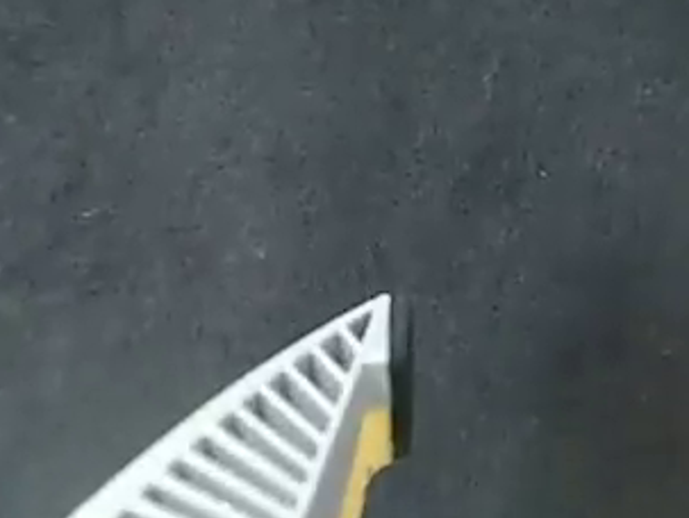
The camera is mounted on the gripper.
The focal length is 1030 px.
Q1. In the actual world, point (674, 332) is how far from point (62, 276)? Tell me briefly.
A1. About 9.9 cm.

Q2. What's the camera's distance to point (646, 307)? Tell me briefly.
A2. Roughly 16.0 cm from the viewpoint.

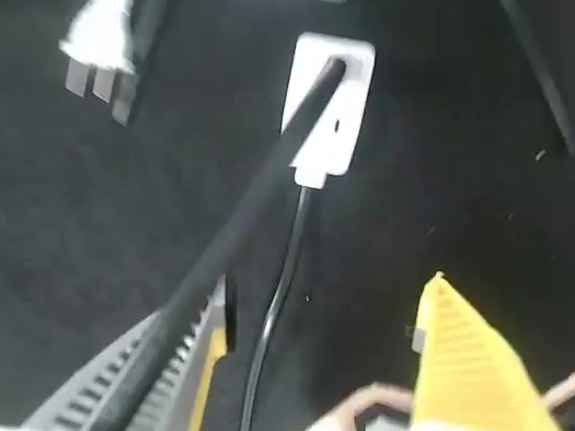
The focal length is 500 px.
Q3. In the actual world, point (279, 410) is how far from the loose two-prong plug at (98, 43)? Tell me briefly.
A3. About 18.2 cm.

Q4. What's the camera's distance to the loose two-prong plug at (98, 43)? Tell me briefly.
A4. Roughly 19.8 cm from the viewpoint.

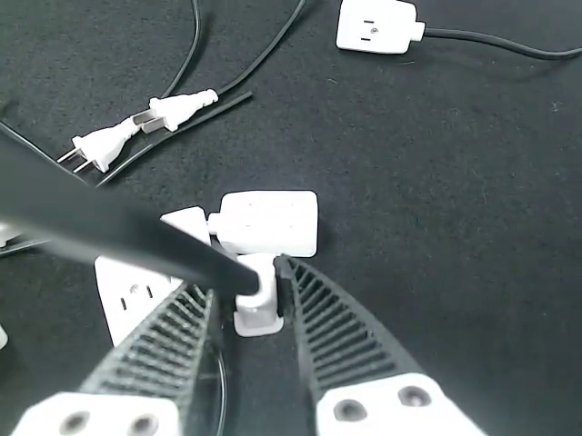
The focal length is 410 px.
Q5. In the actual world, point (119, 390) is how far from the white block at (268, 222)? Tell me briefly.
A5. About 12.4 cm.

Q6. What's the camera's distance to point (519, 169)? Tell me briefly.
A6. Roughly 24.4 cm from the viewpoint.

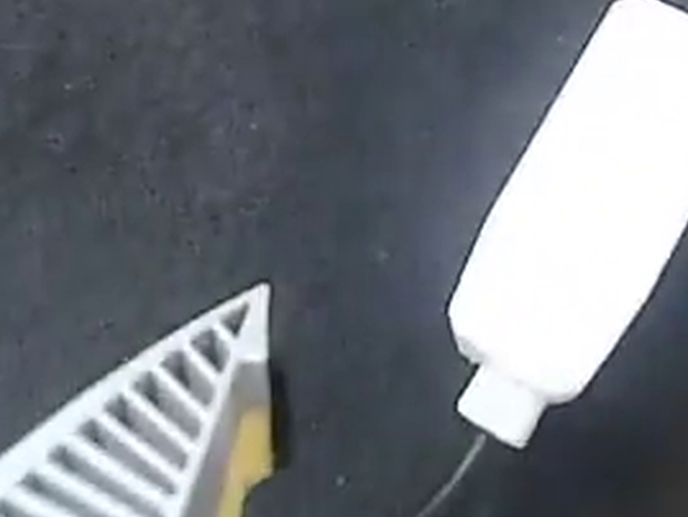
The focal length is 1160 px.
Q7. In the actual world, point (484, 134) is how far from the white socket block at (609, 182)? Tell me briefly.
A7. About 3.8 cm.

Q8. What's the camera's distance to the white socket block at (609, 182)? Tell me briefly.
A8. Roughly 13.4 cm from the viewpoint.

